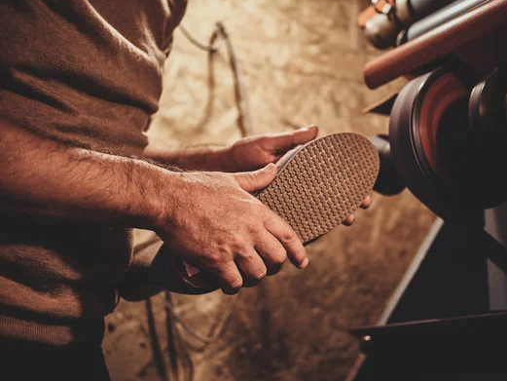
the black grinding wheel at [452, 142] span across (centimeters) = 17.0
